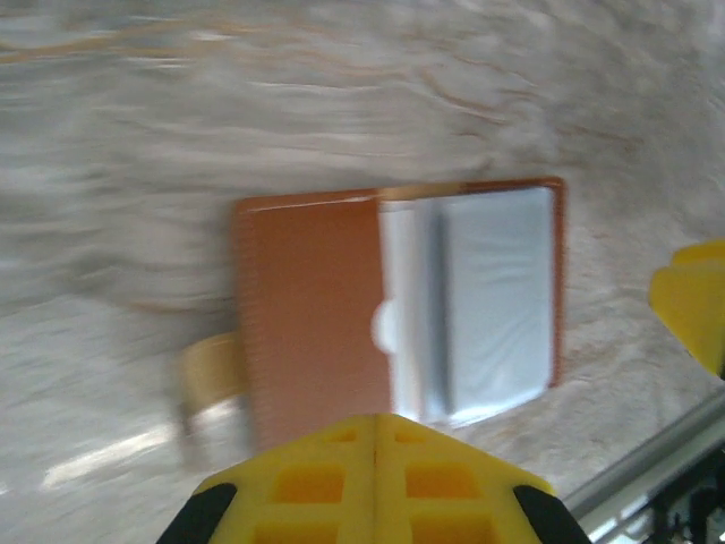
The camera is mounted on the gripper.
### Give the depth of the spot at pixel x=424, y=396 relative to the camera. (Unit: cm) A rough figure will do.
18

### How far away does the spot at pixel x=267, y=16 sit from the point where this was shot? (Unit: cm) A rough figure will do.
14

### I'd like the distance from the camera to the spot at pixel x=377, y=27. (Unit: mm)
161

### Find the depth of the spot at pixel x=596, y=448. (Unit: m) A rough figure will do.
0.27

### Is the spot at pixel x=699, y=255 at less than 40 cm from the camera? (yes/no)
yes

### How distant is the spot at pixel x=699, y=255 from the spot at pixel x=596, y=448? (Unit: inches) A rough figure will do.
5

